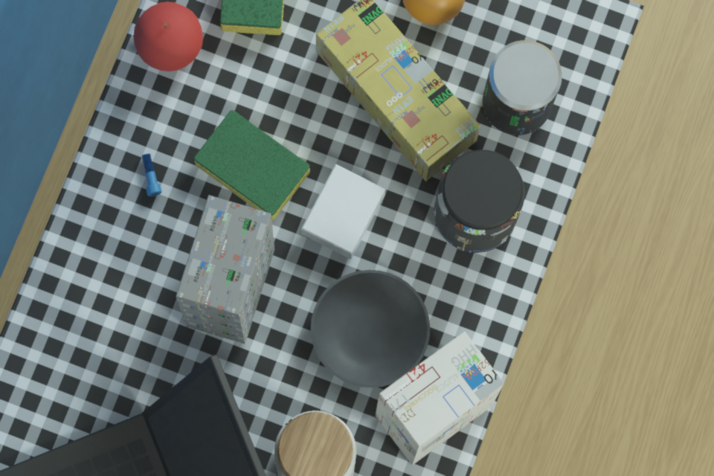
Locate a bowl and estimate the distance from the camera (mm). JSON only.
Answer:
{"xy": [370, 328], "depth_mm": 2343}

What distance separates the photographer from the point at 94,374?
2.33 meters

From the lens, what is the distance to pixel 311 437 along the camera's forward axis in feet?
7.16

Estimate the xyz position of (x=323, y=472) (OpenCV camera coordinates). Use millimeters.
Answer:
(-33, 226, 2175)

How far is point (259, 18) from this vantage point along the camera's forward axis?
2.38m

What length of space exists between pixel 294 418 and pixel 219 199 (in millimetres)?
225

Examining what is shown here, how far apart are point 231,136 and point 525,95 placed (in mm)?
313

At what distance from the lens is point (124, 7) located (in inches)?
122.82

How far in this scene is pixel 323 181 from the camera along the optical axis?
237.8cm

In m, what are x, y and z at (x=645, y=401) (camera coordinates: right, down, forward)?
(0.386, 0.219, 3.017)

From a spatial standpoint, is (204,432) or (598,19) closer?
(204,432)

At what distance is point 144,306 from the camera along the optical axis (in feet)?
7.70

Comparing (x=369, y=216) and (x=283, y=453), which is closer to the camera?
(x=283, y=453)

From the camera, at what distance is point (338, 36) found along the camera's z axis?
234.4 cm

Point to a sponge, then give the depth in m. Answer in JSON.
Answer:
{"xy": [251, 164], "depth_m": 2.352}

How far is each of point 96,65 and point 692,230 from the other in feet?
2.78

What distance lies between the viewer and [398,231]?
2.37 m

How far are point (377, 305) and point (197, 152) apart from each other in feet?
0.82
